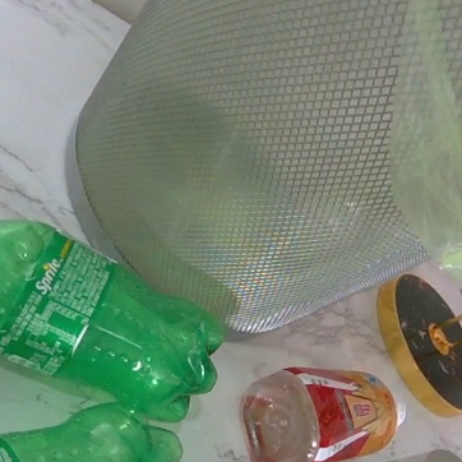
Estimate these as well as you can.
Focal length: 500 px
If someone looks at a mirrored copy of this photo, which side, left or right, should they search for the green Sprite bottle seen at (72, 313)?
Right.
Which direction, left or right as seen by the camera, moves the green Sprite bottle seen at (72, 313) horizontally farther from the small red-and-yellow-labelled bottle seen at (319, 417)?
Left.
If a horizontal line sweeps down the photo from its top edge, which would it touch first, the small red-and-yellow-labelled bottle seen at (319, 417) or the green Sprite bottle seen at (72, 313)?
The green Sprite bottle.
